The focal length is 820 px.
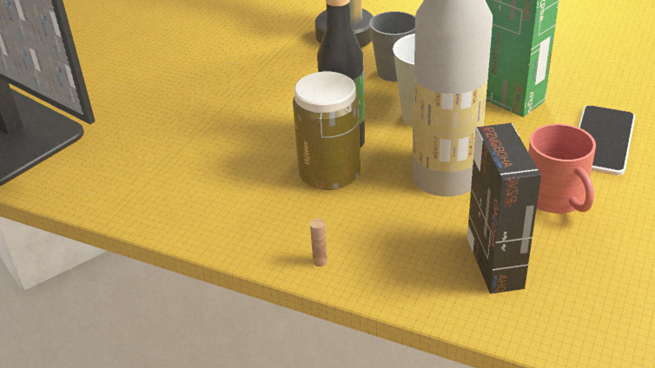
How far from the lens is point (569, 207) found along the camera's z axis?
99.8 centimetres

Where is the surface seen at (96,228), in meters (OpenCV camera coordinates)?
(-0.286, 0.055, 1.022)

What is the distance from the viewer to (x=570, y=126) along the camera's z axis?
3.302ft

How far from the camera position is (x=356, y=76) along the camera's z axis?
3.456 feet

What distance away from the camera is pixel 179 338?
81.56 inches

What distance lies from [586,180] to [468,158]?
0.145 meters

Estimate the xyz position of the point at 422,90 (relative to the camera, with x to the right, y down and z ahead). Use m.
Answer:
(0.112, -0.110, 0.960)

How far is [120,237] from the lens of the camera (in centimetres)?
100.7

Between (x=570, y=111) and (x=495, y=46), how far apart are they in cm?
15.0

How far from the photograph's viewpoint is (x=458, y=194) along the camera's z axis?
1.038 meters

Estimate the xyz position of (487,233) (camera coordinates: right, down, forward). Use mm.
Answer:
(174, 54, 880)

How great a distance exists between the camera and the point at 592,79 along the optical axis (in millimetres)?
1239

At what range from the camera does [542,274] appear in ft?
3.026

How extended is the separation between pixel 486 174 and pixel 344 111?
212 millimetres

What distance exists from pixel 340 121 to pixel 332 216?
0.120 metres

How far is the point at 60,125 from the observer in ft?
3.899

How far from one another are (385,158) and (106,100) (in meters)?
0.451
